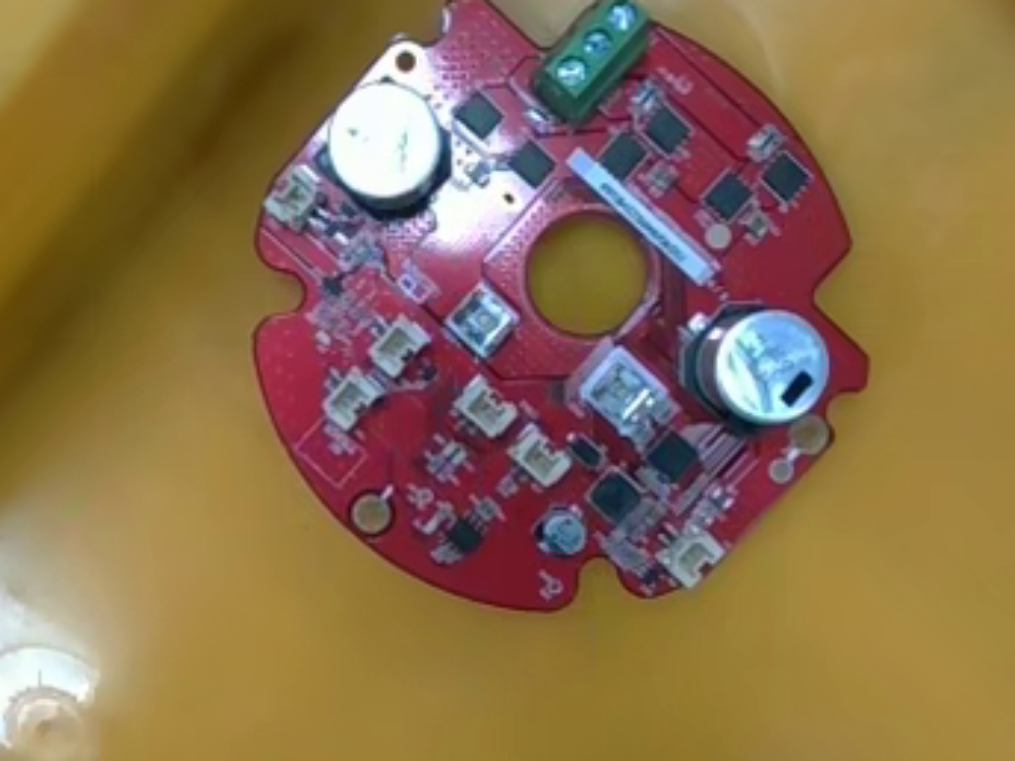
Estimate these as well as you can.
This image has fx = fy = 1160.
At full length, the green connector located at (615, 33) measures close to 0.7 inches.
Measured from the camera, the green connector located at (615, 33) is 6.3 inches away.
